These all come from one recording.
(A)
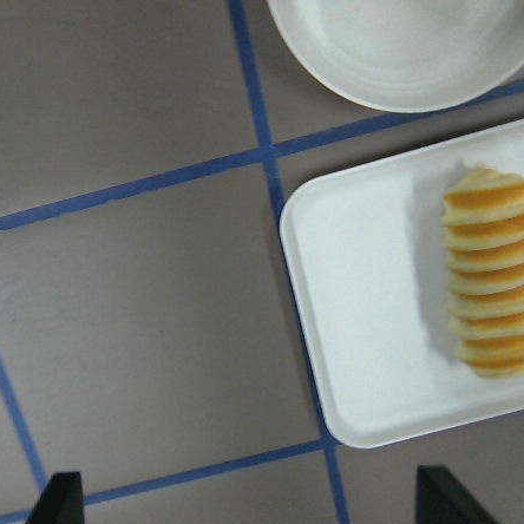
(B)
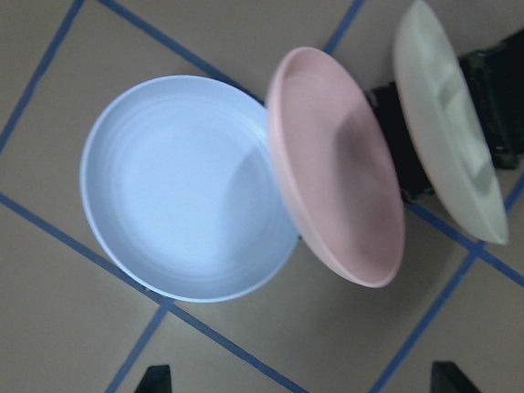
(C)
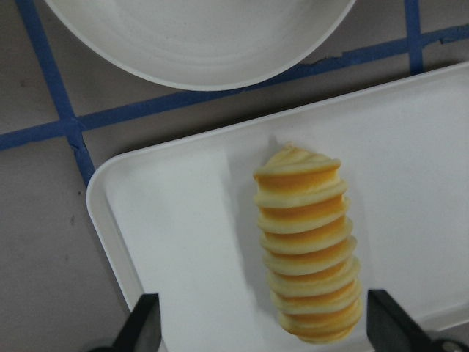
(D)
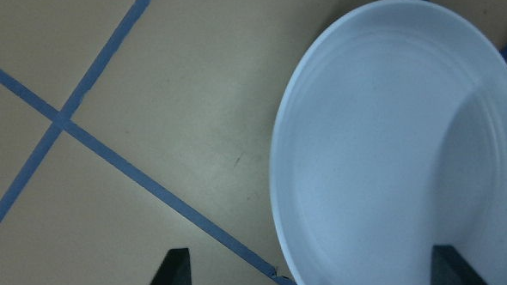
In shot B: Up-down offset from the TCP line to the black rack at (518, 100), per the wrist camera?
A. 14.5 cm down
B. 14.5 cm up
B.
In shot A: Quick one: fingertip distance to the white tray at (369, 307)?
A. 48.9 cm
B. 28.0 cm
B.
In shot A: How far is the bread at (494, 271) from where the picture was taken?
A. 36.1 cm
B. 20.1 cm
A.
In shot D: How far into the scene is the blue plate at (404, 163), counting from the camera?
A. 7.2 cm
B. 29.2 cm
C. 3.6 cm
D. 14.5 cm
B.
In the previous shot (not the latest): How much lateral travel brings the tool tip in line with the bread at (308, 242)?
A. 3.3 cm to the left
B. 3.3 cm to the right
B.
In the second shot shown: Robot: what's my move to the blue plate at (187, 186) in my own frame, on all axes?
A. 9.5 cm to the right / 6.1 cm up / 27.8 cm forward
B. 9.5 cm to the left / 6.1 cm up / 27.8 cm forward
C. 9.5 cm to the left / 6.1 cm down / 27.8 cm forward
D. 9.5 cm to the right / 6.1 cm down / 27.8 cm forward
B.
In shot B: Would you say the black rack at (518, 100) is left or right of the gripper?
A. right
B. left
A.
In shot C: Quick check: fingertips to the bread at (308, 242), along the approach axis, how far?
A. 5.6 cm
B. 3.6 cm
A.
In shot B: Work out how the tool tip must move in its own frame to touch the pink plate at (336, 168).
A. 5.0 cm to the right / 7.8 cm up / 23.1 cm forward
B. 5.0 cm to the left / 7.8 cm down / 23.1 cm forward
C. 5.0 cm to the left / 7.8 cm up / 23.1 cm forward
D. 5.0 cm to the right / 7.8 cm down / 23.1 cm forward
A.
